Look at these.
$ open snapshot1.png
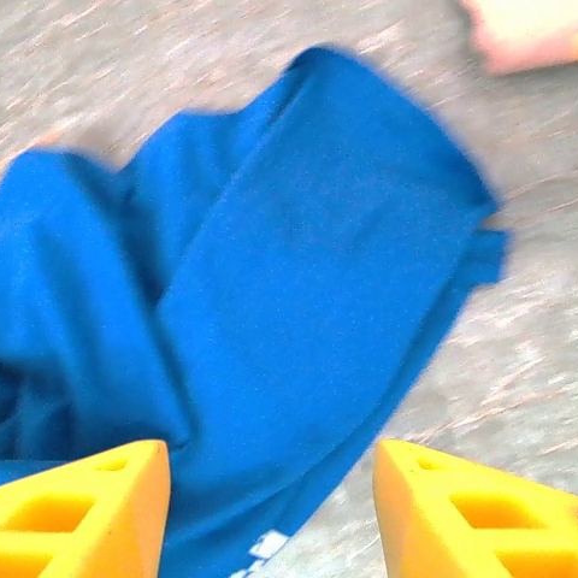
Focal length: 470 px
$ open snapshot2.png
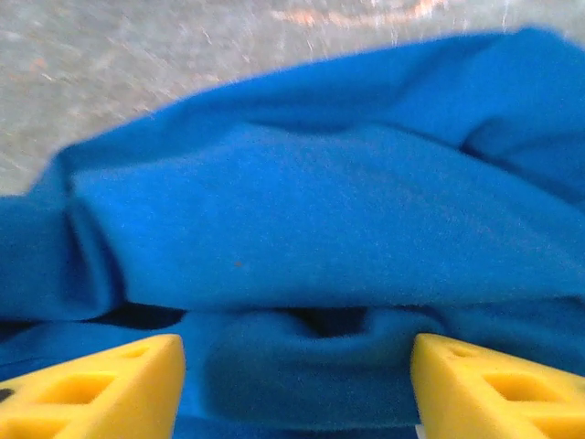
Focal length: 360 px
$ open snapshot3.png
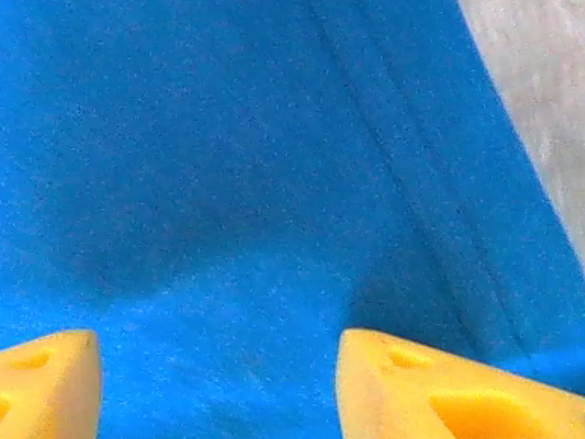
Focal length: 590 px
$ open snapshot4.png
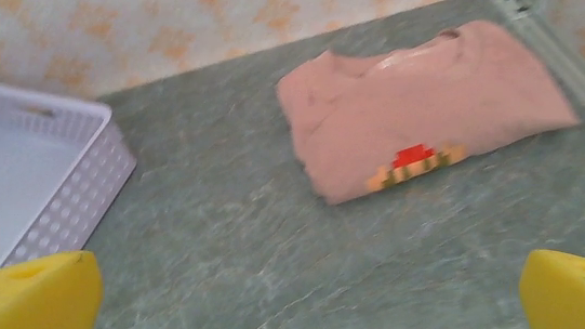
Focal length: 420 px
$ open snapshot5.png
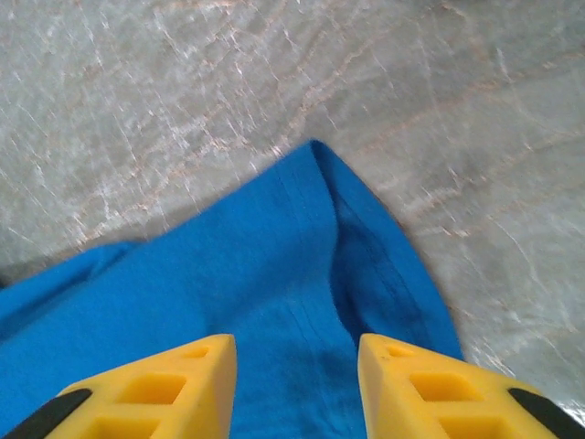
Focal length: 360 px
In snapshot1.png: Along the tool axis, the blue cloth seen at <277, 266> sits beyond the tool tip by 17 cm.
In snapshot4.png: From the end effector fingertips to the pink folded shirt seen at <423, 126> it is 33 cm.
